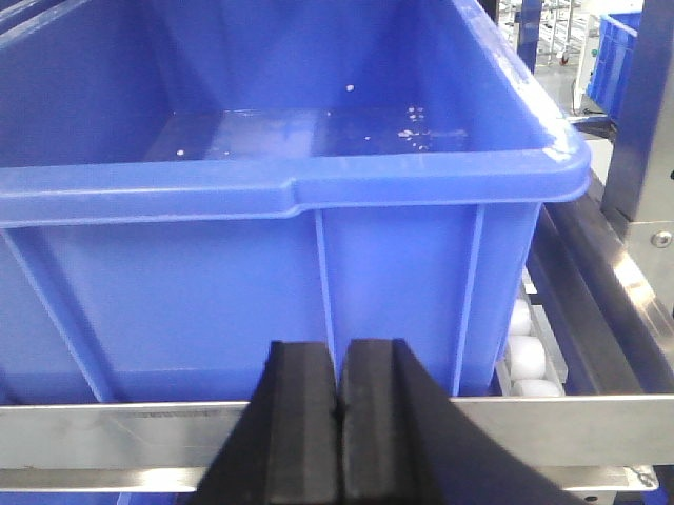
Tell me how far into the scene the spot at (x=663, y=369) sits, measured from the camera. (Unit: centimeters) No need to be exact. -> Its depth is about 30 cm.
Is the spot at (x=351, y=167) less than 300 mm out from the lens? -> Yep
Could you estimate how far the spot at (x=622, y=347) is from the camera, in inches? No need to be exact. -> I'd say 14 in.
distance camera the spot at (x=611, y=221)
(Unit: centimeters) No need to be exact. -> Looks like 40 cm.
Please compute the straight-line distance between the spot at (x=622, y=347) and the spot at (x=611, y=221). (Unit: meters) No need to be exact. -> Best guess: 0.11 m.
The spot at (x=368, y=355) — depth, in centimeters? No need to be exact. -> 11 cm, roughly.
